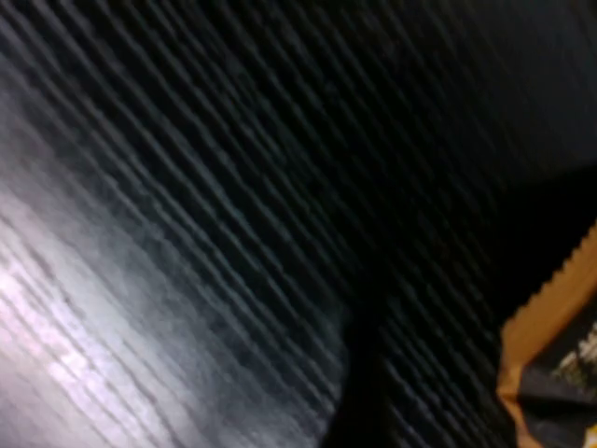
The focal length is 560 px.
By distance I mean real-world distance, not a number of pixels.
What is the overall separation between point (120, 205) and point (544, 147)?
8.8 cm

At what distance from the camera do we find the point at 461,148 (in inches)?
4.63

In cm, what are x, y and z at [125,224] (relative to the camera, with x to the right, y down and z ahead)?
(-3.6, -0.2, 11.9)

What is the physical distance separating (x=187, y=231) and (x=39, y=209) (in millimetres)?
30

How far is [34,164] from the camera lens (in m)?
0.11

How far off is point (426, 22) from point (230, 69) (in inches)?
1.51

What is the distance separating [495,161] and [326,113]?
1.46 inches

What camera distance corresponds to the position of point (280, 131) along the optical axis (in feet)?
0.38

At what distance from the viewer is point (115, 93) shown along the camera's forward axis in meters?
0.11

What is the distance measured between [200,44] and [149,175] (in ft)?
0.09

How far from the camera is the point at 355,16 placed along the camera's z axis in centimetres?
10.8

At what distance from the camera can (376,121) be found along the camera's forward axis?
0.376 feet

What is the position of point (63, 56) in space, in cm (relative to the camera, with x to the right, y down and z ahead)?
(-4.4, -3.4, 10.8)

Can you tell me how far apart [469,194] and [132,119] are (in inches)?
2.80

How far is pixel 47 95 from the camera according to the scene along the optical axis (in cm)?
11.0

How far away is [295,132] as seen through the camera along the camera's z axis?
0.12 m

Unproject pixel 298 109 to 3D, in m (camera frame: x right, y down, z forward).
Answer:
(0.000, -0.025, 0.113)

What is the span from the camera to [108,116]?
0.367 ft
